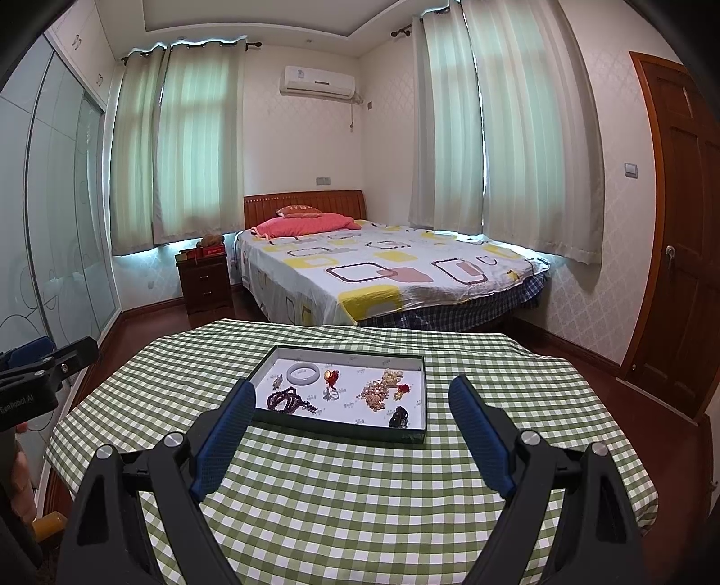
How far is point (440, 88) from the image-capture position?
1720 millimetres

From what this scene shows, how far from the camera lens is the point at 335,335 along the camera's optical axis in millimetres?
741

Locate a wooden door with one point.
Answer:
[684, 233]

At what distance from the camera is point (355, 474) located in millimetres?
323

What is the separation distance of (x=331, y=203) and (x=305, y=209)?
56.5 centimetres

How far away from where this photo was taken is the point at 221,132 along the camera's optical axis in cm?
206.4

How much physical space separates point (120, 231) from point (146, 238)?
1.017ft

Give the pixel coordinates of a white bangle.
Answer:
(305,373)

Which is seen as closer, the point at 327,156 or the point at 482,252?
the point at 482,252

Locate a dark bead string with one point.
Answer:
(288, 401)

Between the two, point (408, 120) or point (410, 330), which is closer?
point (410, 330)

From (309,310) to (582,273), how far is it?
1592 mm

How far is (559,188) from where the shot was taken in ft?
4.113

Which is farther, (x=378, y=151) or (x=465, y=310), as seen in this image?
(x=378, y=151)

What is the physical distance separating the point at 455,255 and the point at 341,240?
2.580 feet

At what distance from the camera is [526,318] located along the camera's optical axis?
1.690 m

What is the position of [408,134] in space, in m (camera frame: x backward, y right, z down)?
(-2.328, 0.473, -1.532)

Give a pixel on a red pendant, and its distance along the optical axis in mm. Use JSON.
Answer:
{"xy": [333, 378], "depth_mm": 538}

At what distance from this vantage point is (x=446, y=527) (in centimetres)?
23.1

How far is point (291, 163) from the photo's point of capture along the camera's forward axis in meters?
2.659

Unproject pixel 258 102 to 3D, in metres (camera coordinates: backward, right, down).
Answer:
(-2.232, -1.026, -1.997)
